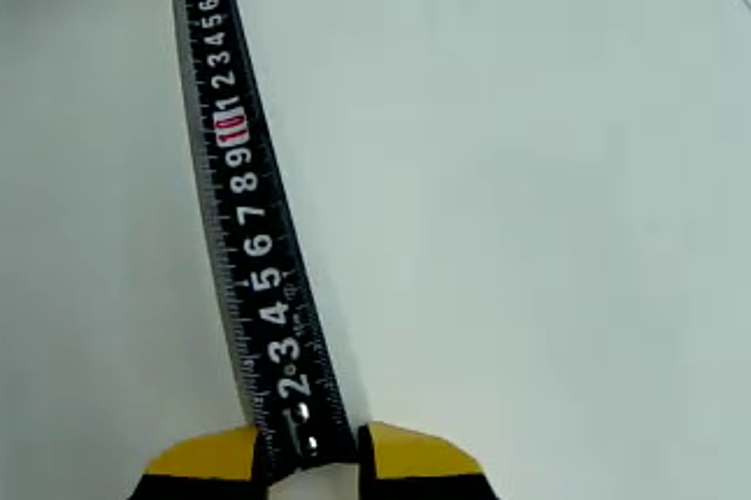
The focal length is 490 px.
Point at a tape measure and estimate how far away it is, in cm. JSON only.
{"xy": [275, 340], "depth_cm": 11.6}
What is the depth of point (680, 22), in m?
0.201
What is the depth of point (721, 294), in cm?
14.2
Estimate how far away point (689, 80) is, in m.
0.185
